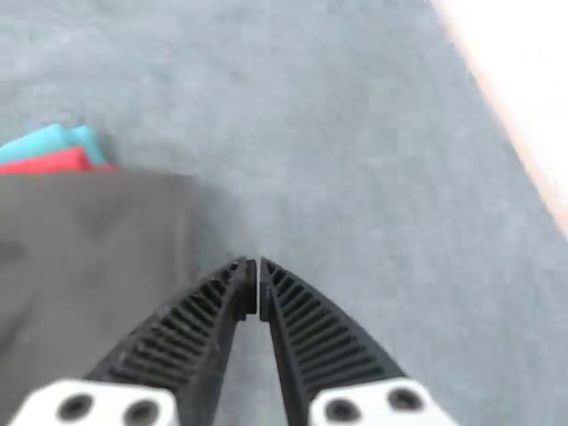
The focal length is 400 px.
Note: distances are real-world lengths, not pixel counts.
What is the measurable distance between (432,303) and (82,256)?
22.1 centimetres

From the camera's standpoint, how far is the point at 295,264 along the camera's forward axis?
0.264 m

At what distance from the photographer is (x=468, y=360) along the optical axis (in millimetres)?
277

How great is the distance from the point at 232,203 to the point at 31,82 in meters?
0.144

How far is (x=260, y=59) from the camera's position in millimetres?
275

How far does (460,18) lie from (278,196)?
19.3cm

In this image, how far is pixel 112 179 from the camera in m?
0.214

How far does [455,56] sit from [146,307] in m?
0.272

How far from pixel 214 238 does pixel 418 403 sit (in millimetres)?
195

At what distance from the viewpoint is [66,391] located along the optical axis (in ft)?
0.242

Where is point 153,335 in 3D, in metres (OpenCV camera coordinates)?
(-0.029, 0.029, 0.093)

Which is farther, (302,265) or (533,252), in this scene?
(533,252)

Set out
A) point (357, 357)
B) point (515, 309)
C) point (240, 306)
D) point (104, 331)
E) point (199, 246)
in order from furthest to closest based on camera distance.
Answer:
point (515, 309), point (199, 246), point (104, 331), point (240, 306), point (357, 357)

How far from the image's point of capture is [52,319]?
0.667ft

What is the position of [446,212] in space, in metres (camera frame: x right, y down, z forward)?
(0.118, 0.003, 0.285)

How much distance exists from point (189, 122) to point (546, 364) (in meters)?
0.300

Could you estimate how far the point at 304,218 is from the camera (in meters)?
0.268

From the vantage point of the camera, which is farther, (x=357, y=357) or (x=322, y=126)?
(x=322, y=126)

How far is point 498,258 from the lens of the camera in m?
0.287

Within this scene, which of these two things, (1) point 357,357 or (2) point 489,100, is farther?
(2) point 489,100

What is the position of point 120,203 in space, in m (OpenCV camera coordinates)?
(-0.084, -0.003, 0.213)

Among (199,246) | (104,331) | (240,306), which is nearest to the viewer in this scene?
(240,306)

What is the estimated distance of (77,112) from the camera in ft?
0.827
